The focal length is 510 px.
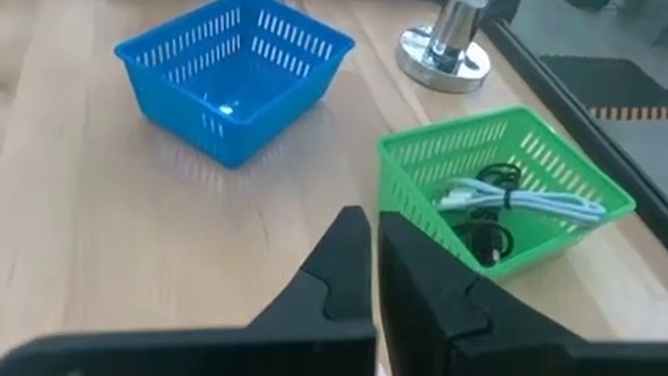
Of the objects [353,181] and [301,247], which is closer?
[301,247]

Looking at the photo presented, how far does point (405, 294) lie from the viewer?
3.12 inches

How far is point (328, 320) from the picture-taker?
2.47 inches

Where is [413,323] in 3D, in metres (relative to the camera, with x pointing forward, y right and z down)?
(0.076, 0.012, 0.020)

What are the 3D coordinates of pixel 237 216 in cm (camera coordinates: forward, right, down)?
(33.6, -6.3, 1.8)

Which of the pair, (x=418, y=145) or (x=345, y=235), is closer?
(x=345, y=235)

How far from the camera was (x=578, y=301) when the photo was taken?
13.79 inches

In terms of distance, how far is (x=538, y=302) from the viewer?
0.341m

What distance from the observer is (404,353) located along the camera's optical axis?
8.1 centimetres

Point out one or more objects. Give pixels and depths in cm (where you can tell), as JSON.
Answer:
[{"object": "blue bin", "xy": [233, 66], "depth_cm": 44.6}, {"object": "pale cable", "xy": [508, 202]}]

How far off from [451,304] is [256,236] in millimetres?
269

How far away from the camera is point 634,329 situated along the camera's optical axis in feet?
1.128

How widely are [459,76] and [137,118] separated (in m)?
0.297

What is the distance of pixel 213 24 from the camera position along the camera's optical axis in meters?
0.413

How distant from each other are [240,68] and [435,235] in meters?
0.245

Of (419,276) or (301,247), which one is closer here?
(419,276)

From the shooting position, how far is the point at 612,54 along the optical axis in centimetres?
284.0
